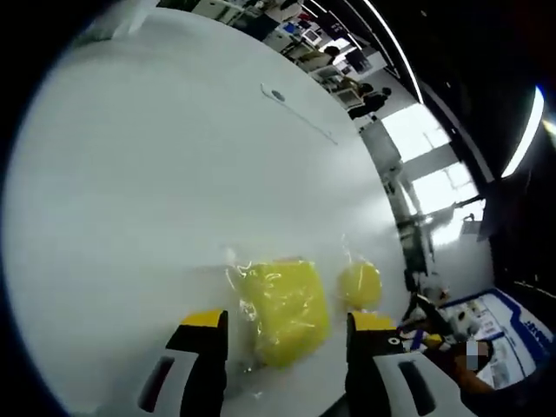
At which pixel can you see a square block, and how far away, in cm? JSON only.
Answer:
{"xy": [285, 306], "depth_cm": 13.9}

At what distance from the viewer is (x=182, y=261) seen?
127 mm

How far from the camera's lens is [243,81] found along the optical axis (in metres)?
0.263

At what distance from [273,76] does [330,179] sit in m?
0.318

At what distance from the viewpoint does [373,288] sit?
26.3cm

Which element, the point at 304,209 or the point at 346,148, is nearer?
the point at 304,209

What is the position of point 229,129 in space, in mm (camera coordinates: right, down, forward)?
(-75, -125, 204)

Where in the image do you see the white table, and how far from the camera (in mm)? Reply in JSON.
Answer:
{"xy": [156, 191], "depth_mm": 124}

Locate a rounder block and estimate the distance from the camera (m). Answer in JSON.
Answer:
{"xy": [360, 282], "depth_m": 0.244}

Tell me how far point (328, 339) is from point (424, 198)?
14.810ft

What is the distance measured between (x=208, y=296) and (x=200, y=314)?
4.7 centimetres

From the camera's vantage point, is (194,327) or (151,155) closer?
(194,327)

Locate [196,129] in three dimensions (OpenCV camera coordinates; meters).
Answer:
(-0.103, -0.110, 0.168)

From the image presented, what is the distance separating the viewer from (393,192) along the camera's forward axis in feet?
6.568

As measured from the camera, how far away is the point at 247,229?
18.1cm

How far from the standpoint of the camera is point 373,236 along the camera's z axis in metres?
0.447

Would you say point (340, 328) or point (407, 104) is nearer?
point (340, 328)

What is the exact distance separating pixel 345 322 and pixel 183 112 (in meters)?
0.367

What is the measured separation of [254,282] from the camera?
0.135m

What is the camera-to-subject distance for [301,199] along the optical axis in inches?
10.39
